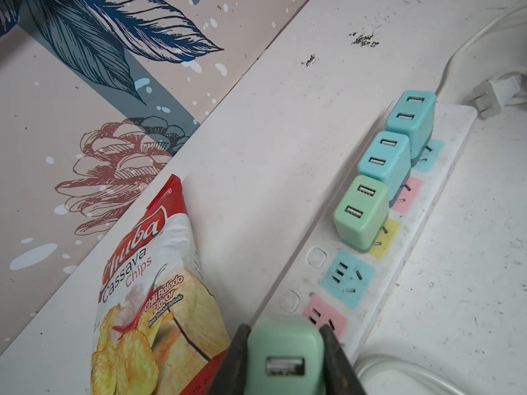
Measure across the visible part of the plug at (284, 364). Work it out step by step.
Actual size ≈ 2.5 cm
Edge pixels: (246, 364), (323, 364)
Size in the image = 323 − 246 = 77 px
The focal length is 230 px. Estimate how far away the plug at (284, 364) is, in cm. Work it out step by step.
Distance = focal length × actual size / size in the image = 230 × 2.5 / 77 = 7.5 cm
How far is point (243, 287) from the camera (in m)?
0.261
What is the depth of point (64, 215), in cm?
41.8
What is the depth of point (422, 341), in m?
0.176
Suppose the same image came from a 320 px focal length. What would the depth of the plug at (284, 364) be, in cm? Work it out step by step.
Distance = focal length × actual size / size in the image = 320 × 2.5 / 77 = 10.4 cm
